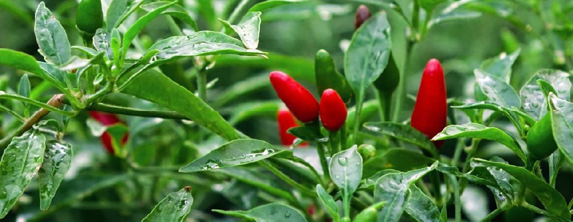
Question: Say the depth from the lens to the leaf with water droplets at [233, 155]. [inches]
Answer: Close to 13.8 inches.

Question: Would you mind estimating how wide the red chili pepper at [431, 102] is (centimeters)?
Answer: Just about 1.3 centimeters.

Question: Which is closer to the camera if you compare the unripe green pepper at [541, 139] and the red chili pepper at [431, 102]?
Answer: The closer one is the unripe green pepper.

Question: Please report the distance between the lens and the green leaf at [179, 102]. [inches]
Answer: Roughly 14.4 inches from the viewpoint.

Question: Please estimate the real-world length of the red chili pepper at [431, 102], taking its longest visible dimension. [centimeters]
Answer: 3.6 centimeters, roughly.

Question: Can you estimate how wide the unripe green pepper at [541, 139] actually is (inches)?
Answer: My estimate is 0.4 inches.

